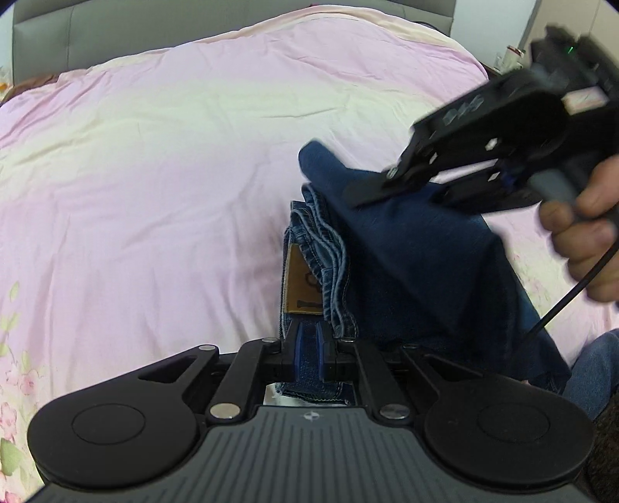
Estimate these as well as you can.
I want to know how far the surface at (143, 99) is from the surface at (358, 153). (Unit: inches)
15.6 inches
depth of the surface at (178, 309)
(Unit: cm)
22.4 centimetres
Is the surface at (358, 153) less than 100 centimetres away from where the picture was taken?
yes
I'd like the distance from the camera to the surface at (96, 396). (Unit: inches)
2.1 inches
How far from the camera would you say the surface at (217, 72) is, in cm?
48.7 centimetres
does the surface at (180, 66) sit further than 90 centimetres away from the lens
no
